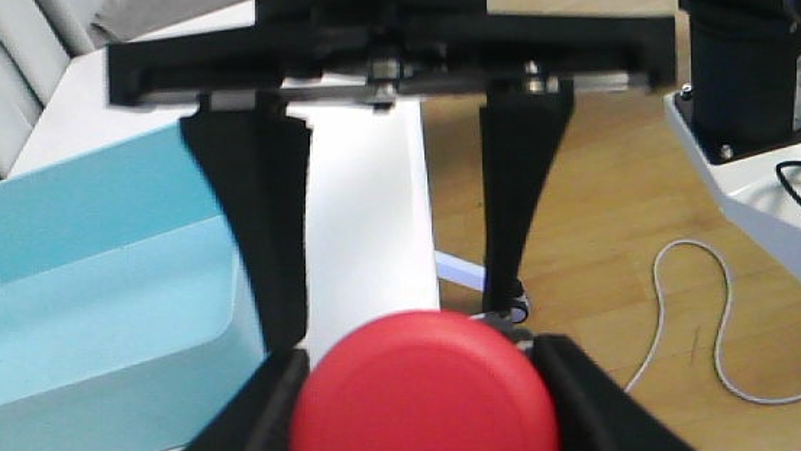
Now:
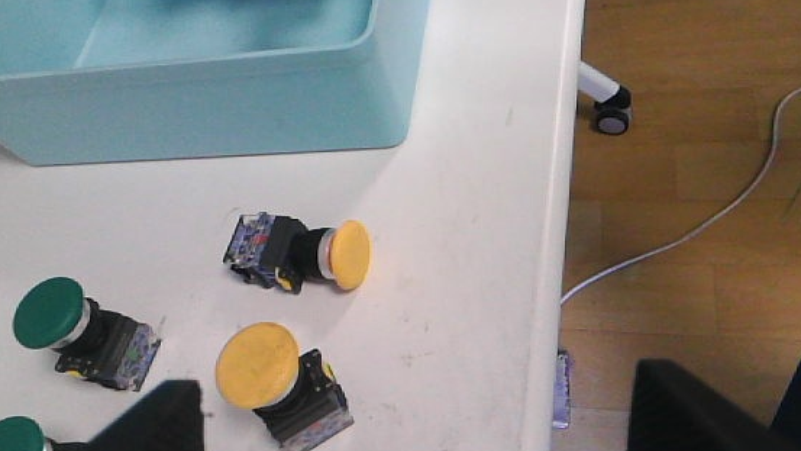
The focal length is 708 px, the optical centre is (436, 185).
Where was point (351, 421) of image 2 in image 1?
out of view
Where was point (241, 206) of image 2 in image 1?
out of view
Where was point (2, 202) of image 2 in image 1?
out of view
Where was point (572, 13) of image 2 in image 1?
[425, 249]
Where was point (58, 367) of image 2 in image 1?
out of view
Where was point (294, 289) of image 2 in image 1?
out of view
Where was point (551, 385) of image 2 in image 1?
out of view
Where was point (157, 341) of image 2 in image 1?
out of view
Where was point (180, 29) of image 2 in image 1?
[54, 340]
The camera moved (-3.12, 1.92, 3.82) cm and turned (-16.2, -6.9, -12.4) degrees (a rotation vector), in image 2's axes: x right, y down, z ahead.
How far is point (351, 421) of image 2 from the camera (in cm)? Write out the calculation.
Same point in image 1: out of view, so can't triangulate
Estimated depth ≈ 35.3 cm
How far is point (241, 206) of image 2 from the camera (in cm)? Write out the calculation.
Same point in image 1: out of view, so can't triangulate
Estimated depth ≈ 45.3 cm
